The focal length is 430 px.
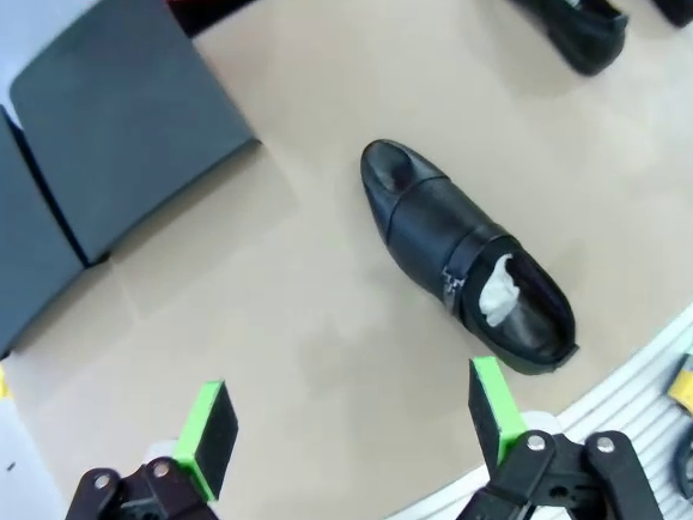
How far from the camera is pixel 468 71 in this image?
45.0 cm

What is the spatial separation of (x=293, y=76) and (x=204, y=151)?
14.9cm

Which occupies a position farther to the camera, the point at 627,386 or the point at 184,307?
the point at 627,386

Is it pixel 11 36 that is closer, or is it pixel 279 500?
pixel 279 500

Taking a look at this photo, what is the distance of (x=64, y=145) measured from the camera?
0.387 meters

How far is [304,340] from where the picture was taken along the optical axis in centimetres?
43.5

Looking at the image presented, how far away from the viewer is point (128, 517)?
3.31 inches

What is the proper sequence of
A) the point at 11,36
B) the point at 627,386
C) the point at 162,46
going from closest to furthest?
the point at 162,46
the point at 627,386
the point at 11,36

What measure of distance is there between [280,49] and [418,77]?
16.6cm

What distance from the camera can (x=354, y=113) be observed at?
45.5cm

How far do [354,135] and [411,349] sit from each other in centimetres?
23.0

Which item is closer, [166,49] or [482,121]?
[166,49]

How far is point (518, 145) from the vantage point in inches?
17.17

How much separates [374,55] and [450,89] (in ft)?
0.315

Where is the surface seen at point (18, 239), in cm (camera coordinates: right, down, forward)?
(-36.9, -2.3, 39.0)

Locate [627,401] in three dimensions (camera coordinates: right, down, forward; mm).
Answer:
(412, 208, 519)

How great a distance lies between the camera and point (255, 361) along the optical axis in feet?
1.434

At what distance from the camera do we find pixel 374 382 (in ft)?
1.393

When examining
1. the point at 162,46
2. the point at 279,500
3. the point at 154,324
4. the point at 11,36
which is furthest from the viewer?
the point at 11,36

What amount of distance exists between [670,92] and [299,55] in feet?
1.582

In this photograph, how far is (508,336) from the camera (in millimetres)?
343

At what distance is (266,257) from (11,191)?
31.2 centimetres

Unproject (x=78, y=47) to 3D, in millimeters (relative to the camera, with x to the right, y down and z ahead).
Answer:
(-296, -235, 374)
